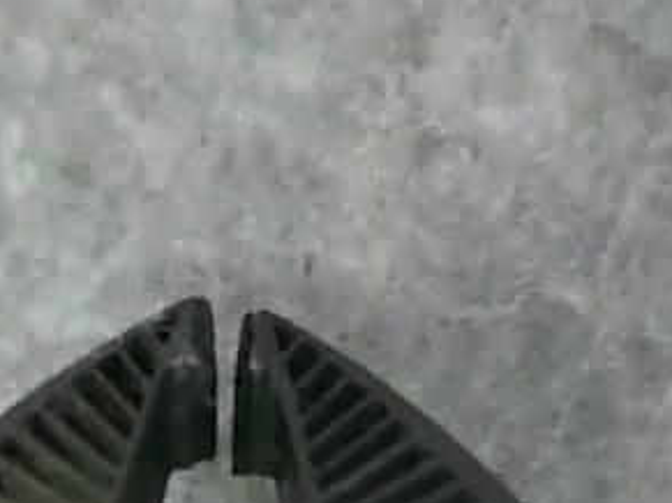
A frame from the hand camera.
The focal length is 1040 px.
Input: Check if the spot at (77, 77) is closer to camera than the spot at (95, 467).
Output: no
Input: How far is the spot at (77, 398) away from the spot at (24, 49)? [centimeters]
Output: 5.1 cm
Input: Using depth, how far is the spot at (95, 467) from the spot at (504, 474)? [centimeters]
Output: 6.0 cm
Input: Judging from the image, how far is the spot at (366, 72) from the spot at (77, 77)? [centimeters]
Output: 3.8 cm
Input: From where this photo was taken, how far away is the spot at (275, 464)? [centimeters]
Output: 11.6 cm
Input: Along the viewing direction, how far away is the spot at (366, 72)? [centimeters]
Output: 13.8 cm
Input: Give the depth of the spot at (504, 474) relative to the camera. [centimeters]
Output: 14.0 cm
